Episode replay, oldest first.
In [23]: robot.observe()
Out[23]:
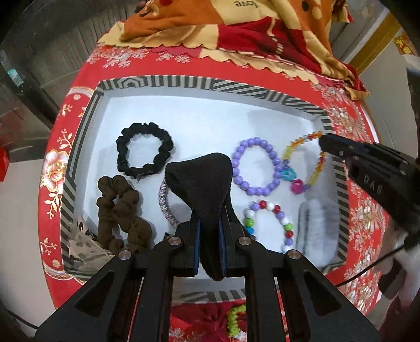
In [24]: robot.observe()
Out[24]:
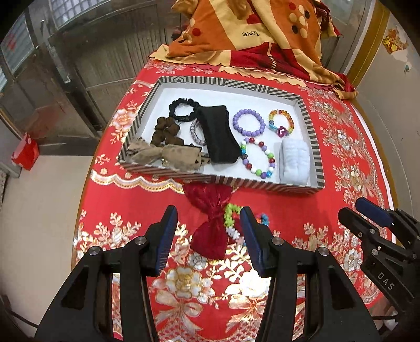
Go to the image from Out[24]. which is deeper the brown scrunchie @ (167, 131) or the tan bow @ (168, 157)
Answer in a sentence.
Of the brown scrunchie @ (167, 131) and the tan bow @ (168, 157), the one sitting further away is the brown scrunchie.
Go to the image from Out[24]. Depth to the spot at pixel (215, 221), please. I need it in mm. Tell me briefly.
The spot at pixel (215, 221) sits 199 mm from the camera.
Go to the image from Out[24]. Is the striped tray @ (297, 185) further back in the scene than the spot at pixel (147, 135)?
no
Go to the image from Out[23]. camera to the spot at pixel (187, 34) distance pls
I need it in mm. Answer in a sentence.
From the lens, the spot at pixel (187, 34) is about 218 mm away.
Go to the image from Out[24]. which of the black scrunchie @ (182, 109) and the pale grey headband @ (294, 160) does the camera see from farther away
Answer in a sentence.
Of the black scrunchie @ (182, 109) and the pale grey headband @ (294, 160), the one farther from the camera is the black scrunchie.
